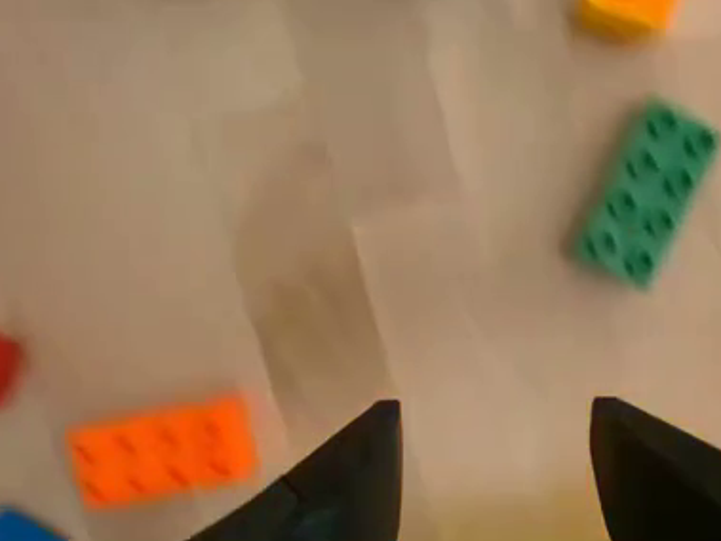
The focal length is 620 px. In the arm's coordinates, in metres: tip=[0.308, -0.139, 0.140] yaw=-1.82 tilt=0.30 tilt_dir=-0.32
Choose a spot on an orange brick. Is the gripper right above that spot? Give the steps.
Orange brick: pixel (162, 450)
Going straight down, the gripper lands at: (450, 358)
Error right in the image ≈ -0.110 m
Error up in the image ≈ -0.033 m
Image right, in the arm's axes = (cos(yaw), sin(yaw)) = (cos(-1.82), sin(-1.82)) = (-0.247, -0.969)
Image up, in the arm's axes = (-sin(yaw), cos(yaw)) = (0.969, -0.247)
Move = error right × image right + error up × image up = -0.110 × (-0.247, -0.969) + (-0.033) × (0.969, -0.247) = (-0.005, 0.115) m
New position = tip + move = (0.308, -0.139) + (-0.005, 0.115) = (0.303, -0.024) m
Length of the move = √((-0.005)² + 0.115²) = 0.115 m
Lined up (within 0.02 m)? 0.115 ≥ 0.02, so no
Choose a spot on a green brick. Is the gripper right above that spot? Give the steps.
Green brick: pixel (645, 193)
Going straight down, the gripper lands at: (450, 358)
Error right in the image ≈ 0.071 m
Error up in the image ≈ 0.063 m
Image right, in the arm's axes = (cos(yaw), sin(yaw)) = (cos(-1.82), sin(-1.82)) = (-0.247, -0.969)
Image up, in the arm's axes = (-sin(yaw), cos(yaw)) = (0.969, -0.247)
Move = error right × image right + error up × image up = 0.071 × (-0.247, -0.969) + 0.063 × (0.969, -0.247) = (0.044, -0.084) m
New position = tip + move = (0.308, -0.139) + (0.044, -0.084) = (0.352, -0.223) m
Length of the move = √(0.044² + (-0.084)²) = 0.095 m
Lined up (within 0.02 m)? 0.095 ≥ 0.02, so no
